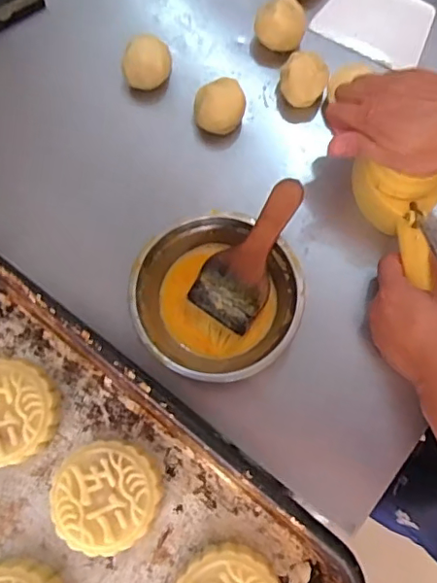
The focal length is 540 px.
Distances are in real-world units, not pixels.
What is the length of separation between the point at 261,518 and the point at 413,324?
0.23m

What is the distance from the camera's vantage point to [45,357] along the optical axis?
37.0 cm

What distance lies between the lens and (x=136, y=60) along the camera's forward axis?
58.2 centimetres

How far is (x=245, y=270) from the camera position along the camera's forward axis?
1.760 feet

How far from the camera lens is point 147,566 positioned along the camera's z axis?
13.53 inches

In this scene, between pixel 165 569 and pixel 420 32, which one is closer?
pixel 165 569

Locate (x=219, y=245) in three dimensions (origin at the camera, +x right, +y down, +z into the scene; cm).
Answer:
(0.2, -4.9, 57.0)

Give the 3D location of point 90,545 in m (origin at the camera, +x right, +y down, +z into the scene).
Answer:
(-0.077, 0.153, 0.324)

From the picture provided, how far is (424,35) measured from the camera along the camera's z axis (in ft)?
2.05

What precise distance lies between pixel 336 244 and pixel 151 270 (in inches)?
7.98

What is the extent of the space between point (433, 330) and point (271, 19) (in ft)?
1.21

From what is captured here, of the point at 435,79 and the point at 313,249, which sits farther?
the point at 313,249

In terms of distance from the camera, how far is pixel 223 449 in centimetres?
31.8

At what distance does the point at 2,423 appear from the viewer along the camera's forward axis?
33.8cm

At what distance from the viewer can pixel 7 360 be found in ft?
1.15

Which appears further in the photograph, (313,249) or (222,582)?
(313,249)

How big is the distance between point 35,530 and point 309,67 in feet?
1.65

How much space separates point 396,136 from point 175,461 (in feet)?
1.09

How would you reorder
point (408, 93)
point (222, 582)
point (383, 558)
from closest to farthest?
1. point (222, 582)
2. point (408, 93)
3. point (383, 558)

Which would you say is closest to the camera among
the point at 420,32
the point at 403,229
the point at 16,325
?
the point at 16,325

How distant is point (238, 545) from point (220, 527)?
15 mm

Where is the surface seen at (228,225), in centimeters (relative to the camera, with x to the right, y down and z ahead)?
(1.0, -6.6, 54.6)

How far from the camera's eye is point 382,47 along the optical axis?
62.6cm
